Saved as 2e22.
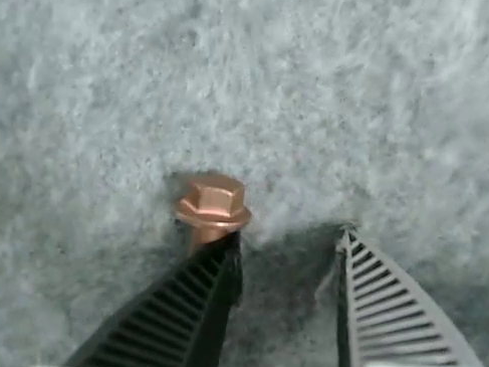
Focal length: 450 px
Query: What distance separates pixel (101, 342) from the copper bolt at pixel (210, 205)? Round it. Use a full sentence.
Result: The distance from pixel (101, 342) to the copper bolt at pixel (210, 205) is 4 centimeters.
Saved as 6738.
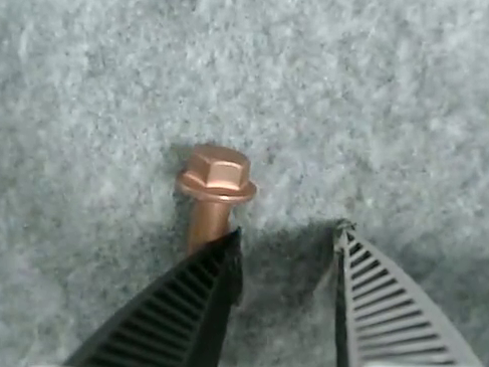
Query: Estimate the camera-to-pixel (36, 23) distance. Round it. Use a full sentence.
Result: Pixel (36, 23) is at a depth of 12 centimeters.
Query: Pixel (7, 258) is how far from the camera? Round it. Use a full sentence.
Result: The camera sees pixel (7, 258) at a depth of 14 centimeters.
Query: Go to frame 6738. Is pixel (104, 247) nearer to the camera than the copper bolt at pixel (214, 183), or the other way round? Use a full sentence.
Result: Between the copper bolt at pixel (214, 183) and pixel (104, 247), the one that comes first in depth is the copper bolt at pixel (214, 183).
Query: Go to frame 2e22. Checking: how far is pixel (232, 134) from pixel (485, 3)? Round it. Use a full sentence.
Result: A string stretched from pixel (232, 134) to pixel (485, 3) would measure 7 centimeters.
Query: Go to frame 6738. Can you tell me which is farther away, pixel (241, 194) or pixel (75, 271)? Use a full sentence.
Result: Depth comparison of pixel (241, 194) and pixel (75, 271): the farther is pixel (75, 271).
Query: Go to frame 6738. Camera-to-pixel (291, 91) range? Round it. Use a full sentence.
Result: From the lens, pixel (291, 91) is about 11 centimeters away.
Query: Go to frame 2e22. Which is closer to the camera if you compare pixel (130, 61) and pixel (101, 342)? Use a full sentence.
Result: The nearer to the camera, of pixel (130, 61) and pixel (101, 342), is pixel (101, 342).
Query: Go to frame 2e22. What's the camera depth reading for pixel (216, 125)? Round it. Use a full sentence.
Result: Relative to the camera, pixel (216, 125) sits at a depth of 12 centimeters.
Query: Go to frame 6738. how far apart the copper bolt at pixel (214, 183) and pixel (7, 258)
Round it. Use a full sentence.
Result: From the copper bolt at pixel (214, 183) to pixel (7, 258) it is 7 centimeters.
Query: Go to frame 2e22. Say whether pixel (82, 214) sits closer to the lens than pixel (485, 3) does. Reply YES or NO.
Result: NO
